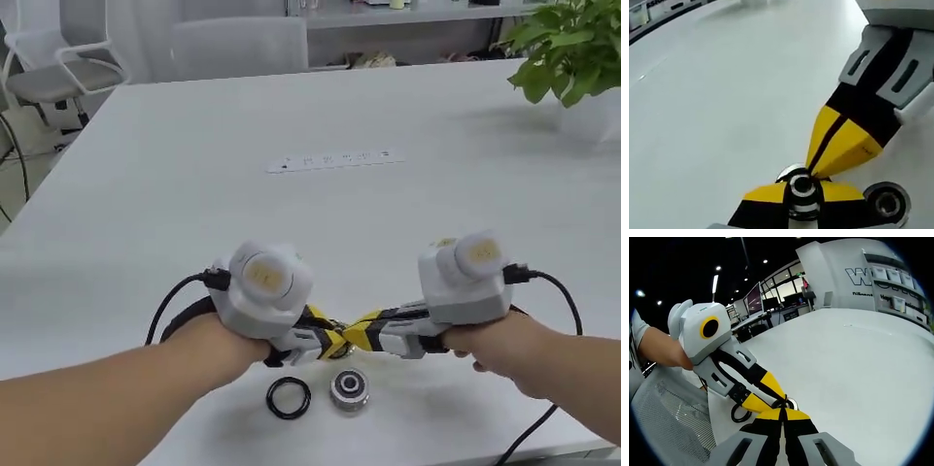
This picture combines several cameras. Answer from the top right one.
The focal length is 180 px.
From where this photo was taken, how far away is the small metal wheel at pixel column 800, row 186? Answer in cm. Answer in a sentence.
The camera is 12.9 centimeters from the small metal wheel at pixel column 800, row 186.
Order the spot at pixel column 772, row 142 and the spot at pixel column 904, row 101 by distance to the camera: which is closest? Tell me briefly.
The spot at pixel column 904, row 101, it seems.
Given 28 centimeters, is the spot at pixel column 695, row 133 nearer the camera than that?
yes
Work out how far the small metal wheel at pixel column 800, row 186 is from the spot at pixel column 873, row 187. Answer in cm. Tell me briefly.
5.6 centimeters or so.
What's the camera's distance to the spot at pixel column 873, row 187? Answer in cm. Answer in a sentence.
It's 11.9 centimeters away.
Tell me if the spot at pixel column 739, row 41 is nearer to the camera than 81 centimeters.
yes
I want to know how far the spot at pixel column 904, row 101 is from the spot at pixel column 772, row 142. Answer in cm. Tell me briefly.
Estimated: 13.0 centimeters.
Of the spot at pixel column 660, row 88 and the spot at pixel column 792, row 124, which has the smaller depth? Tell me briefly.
The spot at pixel column 792, row 124.
